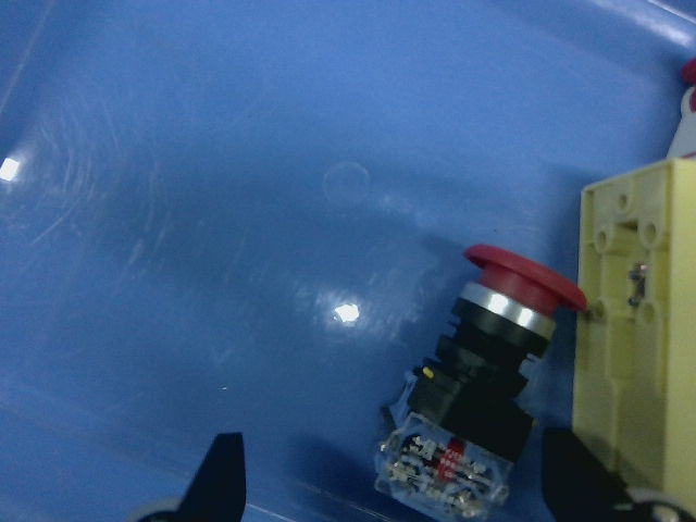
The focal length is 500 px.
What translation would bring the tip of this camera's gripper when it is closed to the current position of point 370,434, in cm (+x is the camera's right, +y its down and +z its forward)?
(-0.6, 0.0, 0.7)

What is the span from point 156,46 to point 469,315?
134mm

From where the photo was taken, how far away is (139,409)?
161 mm

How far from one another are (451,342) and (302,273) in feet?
0.175

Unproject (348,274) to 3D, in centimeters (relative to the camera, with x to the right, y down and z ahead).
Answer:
(-0.1, 0.4, 16.9)

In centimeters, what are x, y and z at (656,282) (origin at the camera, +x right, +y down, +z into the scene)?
(8.4, 0.5, 13.9)

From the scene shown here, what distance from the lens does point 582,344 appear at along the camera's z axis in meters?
0.168

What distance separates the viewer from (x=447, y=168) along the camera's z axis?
0.172 m

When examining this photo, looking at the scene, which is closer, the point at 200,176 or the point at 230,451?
the point at 230,451

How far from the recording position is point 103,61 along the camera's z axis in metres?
0.165

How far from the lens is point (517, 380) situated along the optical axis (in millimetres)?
144

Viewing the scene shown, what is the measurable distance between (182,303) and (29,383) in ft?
0.173

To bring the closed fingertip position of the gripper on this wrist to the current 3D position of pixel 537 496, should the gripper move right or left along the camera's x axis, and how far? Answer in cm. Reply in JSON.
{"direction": "right", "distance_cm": 5.1}

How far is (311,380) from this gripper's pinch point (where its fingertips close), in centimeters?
3.2

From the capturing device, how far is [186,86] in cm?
16.7

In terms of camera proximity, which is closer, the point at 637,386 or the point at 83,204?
the point at 637,386

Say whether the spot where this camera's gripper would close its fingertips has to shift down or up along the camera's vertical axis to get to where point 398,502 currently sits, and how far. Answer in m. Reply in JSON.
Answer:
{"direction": "down", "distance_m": 0.023}

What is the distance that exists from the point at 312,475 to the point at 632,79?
0.573ft

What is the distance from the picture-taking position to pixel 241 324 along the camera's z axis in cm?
16.5

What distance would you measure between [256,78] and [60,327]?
4.05 inches

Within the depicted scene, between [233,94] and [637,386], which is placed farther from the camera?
[233,94]

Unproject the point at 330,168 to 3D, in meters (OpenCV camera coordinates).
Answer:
(-0.007, -0.032, 0.170)

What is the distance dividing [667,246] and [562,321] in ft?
0.148

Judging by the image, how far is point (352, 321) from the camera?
0.553ft

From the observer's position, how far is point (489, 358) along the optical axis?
0.143 m
